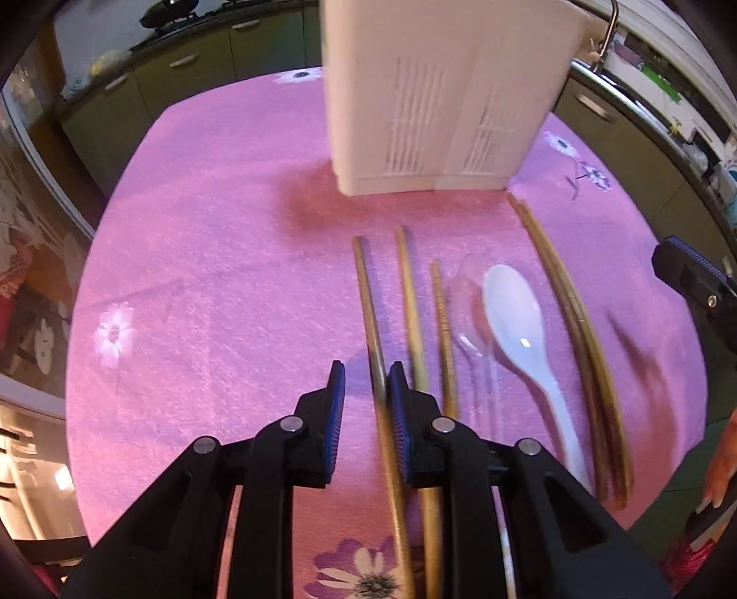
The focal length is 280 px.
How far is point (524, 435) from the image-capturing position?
11.8 centimetres

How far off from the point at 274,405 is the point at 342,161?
13.8 cm

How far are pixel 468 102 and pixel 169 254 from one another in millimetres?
205

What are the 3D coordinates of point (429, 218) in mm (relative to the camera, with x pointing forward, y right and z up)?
(174, 41, 54)

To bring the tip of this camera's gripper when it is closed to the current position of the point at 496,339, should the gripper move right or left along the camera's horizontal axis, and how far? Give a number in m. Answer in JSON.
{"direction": "right", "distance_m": 0.066}

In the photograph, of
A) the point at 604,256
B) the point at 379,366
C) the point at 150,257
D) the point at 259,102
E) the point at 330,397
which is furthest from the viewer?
the point at 259,102

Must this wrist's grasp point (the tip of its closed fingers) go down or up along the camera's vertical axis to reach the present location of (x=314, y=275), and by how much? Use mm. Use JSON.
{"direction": "up", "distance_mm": 49}

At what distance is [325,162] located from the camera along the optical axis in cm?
19.5

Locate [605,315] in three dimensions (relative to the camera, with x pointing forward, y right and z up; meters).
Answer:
(0.151, 0.173, -0.010)

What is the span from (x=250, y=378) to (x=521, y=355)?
13.7 cm

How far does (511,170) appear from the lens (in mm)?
170

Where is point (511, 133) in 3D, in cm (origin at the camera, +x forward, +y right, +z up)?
(13.8, 9.1, 10.6)

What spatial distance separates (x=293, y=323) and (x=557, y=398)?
5.70 inches

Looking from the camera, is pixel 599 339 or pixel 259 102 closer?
pixel 599 339

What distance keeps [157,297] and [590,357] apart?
275 millimetres

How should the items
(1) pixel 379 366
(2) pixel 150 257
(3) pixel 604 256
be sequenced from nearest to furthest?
(1) pixel 379 366 → (2) pixel 150 257 → (3) pixel 604 256

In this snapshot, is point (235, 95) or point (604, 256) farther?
point (235, 95)

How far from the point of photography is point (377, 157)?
0.150m

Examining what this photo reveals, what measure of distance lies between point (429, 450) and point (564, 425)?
0.100 m

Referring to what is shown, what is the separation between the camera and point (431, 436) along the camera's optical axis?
75 mm

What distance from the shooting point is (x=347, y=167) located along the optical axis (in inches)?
6.12

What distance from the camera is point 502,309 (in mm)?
135

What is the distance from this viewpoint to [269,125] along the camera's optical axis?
0.727 feet

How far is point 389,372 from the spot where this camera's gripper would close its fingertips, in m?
0.012

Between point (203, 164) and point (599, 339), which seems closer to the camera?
point (599, 339)

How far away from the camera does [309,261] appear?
0.512 ft

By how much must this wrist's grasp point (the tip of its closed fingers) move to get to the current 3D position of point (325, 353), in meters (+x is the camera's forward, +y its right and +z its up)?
(0.004, -0.019, 0.010)
